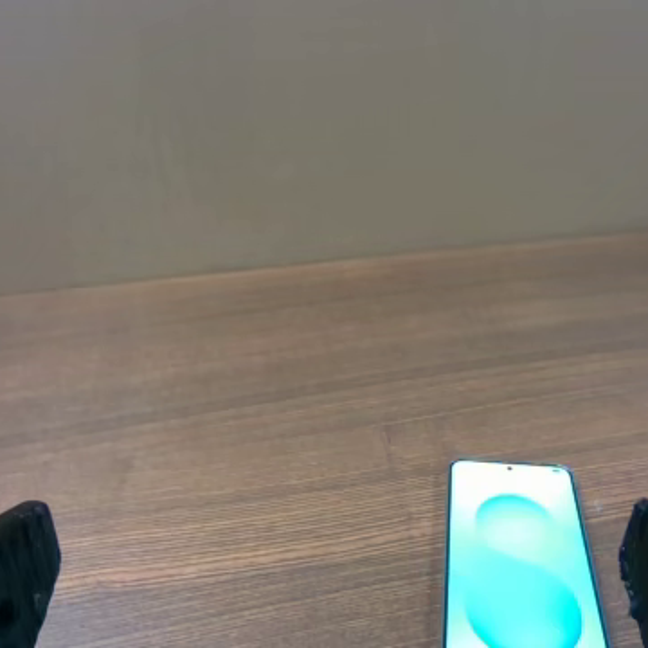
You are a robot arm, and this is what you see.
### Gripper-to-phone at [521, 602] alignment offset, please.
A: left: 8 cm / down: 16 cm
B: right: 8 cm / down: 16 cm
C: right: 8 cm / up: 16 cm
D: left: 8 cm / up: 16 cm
B

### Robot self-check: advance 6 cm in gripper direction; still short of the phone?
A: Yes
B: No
A

